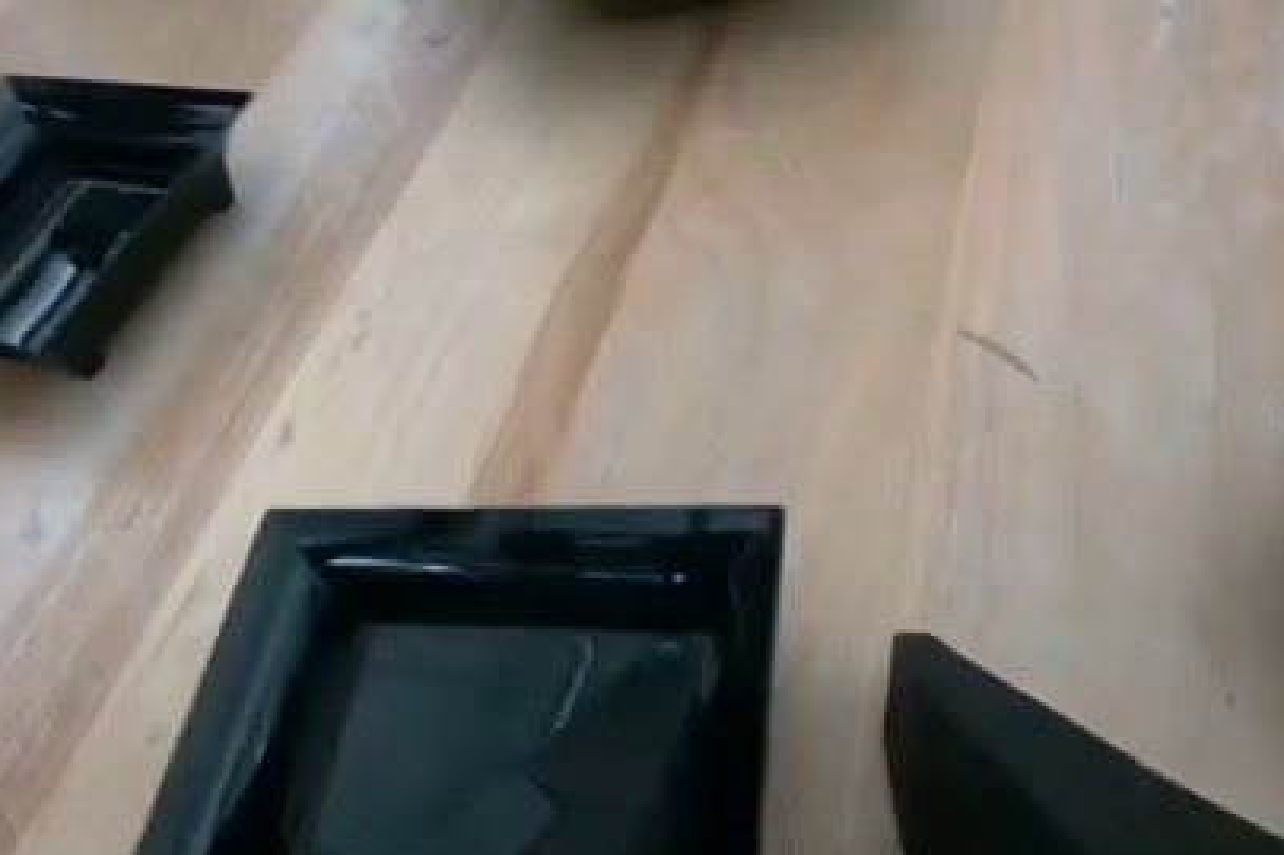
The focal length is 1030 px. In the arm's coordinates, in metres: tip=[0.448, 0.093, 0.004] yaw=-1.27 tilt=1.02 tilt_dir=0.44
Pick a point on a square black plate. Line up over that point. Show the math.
Square black plate: at (468, 754)
Going straight down, the gripper lands at: (781, 676)
Error right in the picture ≈ -0.034 m
Error up in the picture ≈ -0.007 m
Picture right, in the arm's axes = (cos(yaw), sin(yaw)) = (cos(-1.27), sin(-1.27)) = (0.296, -0.955)
Picture up, in the arm's axes = (-sin(yaw), cos(yaw)) = (0.955, 0.296)
Move = error right · picture right + error up · picture up = -0.034 · (0.296, -0.955) + (-0.007) · (0.955, 0.296) = (-0.017, 0.030) m
Target = tip + move = (0.448, 0.093) + (-0.017, 0.030) = (0.431, 0.123) m
Distance to move = √((-0.017)² + 0.030²) = 0.034 m
Already lined up (within 0.02 m)? 0.034 ≥ 0.02, so no
